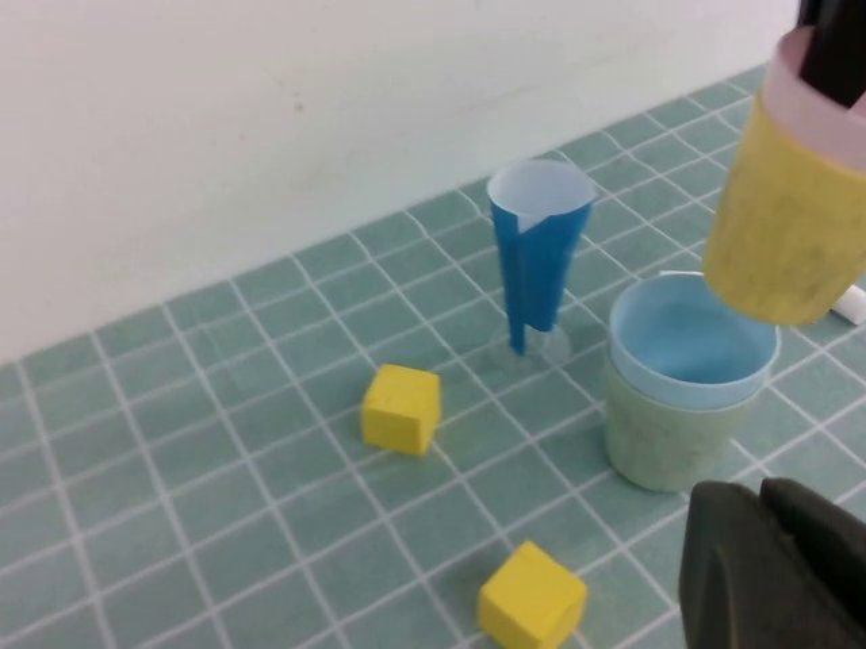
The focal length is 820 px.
If this photo were rotated 90 degrees clockwise, would the light blue cup at (693,354) end up below or above the yellow block at (401,411)?
below

If this photo were turned upside down, would the light blue cup at (693,354) show up to the right or left of the yellow block at (401,411)?
left

